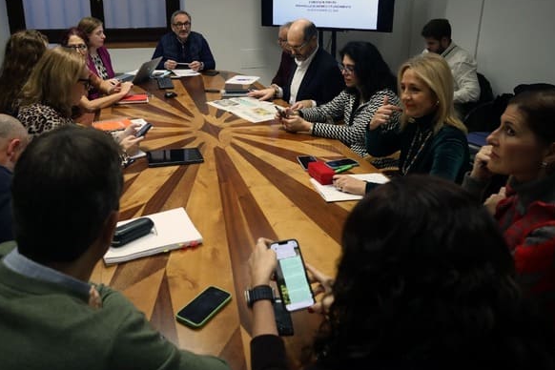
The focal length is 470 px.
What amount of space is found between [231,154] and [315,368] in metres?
1.55

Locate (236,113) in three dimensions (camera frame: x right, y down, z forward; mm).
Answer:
(-262, -455, 2960)

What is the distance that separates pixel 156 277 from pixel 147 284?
0.04 metres

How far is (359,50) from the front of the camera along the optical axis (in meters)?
2.62

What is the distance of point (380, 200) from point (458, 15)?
429 cm

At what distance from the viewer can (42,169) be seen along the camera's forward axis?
0.86m

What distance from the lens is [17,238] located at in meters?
0.87

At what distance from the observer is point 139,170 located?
2.04 m

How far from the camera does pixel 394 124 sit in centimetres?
235

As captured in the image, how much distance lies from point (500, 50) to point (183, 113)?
279cm

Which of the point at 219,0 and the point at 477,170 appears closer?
the point at 477,170

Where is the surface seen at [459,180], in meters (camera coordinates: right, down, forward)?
(0.80, -0.03, 2.18)

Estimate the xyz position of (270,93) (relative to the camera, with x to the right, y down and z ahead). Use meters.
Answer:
(-0.06, -0.68, 3.44)

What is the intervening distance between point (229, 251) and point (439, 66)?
4.04ft

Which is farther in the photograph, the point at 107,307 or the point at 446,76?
the point at 446,76

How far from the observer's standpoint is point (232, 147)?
2.36 meters

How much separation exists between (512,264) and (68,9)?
5727 mm

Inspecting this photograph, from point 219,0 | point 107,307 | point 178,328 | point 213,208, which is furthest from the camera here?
point 219,0

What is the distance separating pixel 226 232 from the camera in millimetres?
1581

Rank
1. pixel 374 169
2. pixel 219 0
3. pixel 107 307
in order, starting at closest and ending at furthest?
pixel 107 307
pixel 374 169
pixel 219 0

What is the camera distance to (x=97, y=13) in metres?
5.24

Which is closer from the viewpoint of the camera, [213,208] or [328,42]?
[213,208]

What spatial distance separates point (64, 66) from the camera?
2.21m
